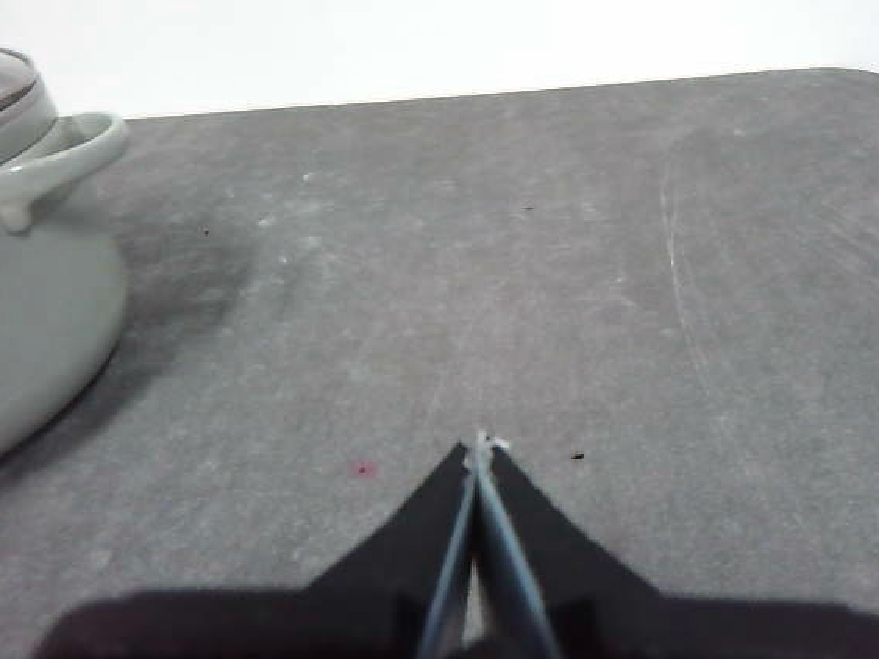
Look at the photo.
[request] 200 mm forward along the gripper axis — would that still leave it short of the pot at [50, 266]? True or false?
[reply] False
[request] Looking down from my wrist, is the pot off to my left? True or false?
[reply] True
